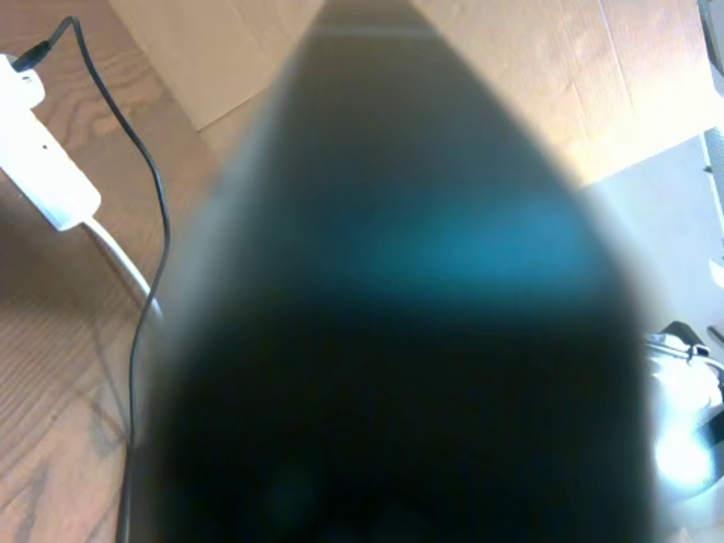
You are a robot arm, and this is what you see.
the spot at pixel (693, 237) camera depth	142.6 in
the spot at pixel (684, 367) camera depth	13.6 in
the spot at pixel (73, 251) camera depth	18.2 in
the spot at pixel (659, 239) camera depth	143.1 in
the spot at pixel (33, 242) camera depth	16.6 in
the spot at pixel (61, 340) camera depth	15.9 in
